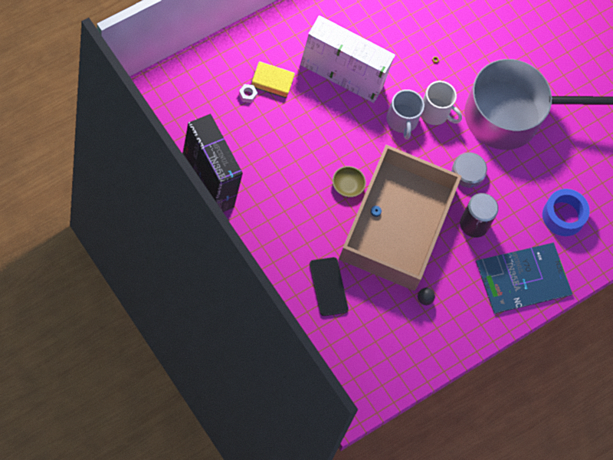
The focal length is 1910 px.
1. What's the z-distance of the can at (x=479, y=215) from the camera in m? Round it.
Looks like 4.6 metres.
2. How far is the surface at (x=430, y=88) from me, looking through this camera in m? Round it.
About 4.8 metres.
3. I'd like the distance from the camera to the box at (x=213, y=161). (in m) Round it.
4.5 metres from the camera.
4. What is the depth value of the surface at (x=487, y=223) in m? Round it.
4.6 metres or so.
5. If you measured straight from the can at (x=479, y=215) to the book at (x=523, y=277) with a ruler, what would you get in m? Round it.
The distance is about 0.2 metres.
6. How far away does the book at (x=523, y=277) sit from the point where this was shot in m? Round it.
Around 4.7 metres.
